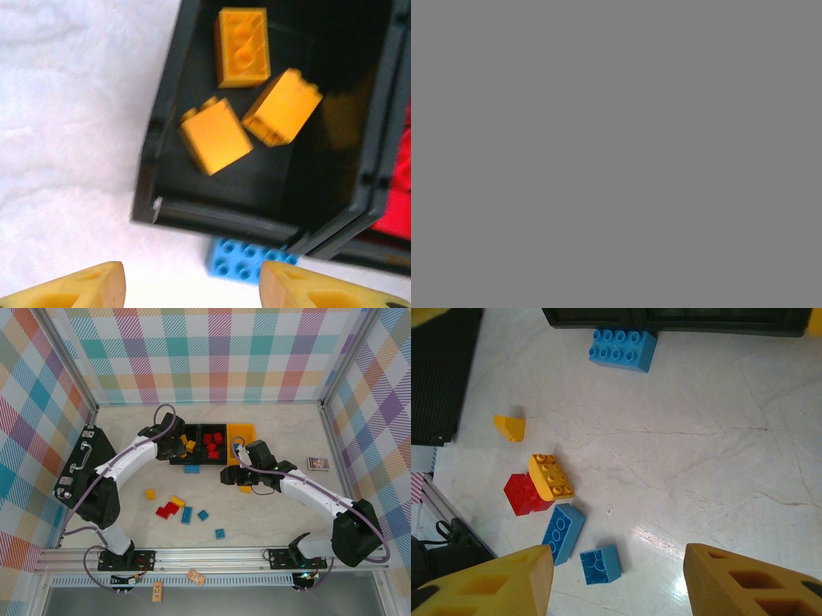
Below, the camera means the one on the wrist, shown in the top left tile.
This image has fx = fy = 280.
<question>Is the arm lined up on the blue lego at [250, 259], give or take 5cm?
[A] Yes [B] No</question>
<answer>[B]</answer>
